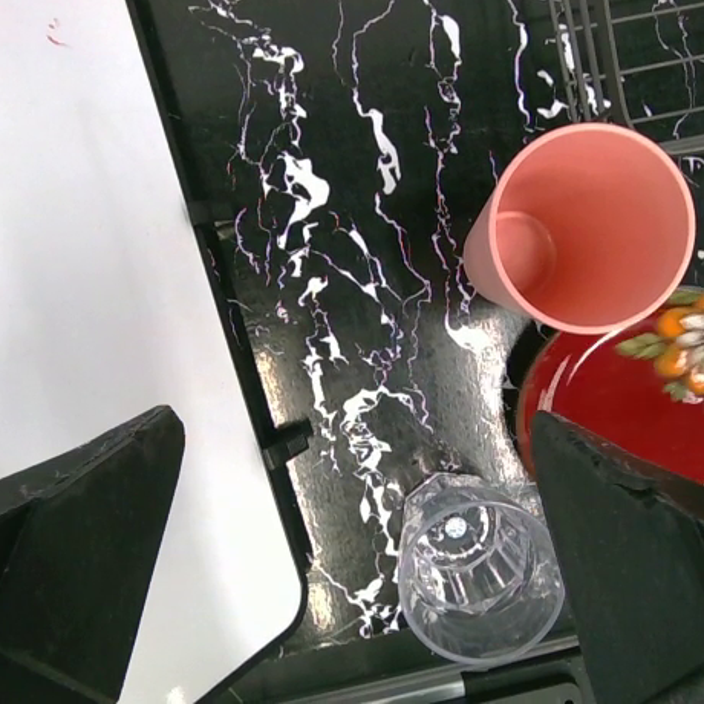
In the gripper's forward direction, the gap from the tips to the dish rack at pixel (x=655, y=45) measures 30.3 cm.
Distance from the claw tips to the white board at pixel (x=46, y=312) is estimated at 19.3 cm.
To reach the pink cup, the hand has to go right.
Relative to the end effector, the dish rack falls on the right.
